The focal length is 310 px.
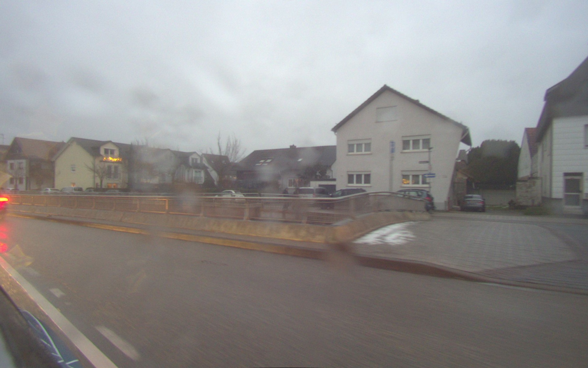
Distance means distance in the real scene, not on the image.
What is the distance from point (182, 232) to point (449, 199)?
818 inches

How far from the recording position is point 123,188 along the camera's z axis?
5235 cm

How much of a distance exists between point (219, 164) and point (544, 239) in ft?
68.0

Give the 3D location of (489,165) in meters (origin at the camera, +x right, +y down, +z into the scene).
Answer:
(30.12, -2.56, 46.01)

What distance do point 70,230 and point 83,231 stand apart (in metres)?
1.06

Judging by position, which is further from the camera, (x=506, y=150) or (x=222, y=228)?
(x=506, y=150)

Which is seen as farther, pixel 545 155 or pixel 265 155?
pixel 265 155

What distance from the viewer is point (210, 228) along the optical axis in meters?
9.25

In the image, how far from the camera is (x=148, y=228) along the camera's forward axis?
34.0ft

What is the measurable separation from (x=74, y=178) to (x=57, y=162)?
17.6 ft

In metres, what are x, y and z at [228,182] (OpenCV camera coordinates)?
(-9.33, -0.11, 46.27)

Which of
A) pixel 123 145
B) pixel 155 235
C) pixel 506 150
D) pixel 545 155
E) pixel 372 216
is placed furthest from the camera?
pixel 123 145

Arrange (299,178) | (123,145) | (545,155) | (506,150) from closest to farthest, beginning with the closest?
(545,155), (299,178), (506,150), (123,145)

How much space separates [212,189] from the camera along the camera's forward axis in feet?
145

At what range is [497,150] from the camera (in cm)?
4581

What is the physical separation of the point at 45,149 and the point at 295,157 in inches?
1980

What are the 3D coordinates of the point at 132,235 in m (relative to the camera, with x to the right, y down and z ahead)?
(-4.99, 1.64, 9.75)

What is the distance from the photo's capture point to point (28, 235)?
33.5 ft

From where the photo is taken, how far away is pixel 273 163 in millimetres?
46084

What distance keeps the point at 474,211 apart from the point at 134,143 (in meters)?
46.1

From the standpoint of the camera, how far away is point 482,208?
24.3 m

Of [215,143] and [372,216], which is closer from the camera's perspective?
[372,216]

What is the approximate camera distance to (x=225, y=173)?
25.3 meters
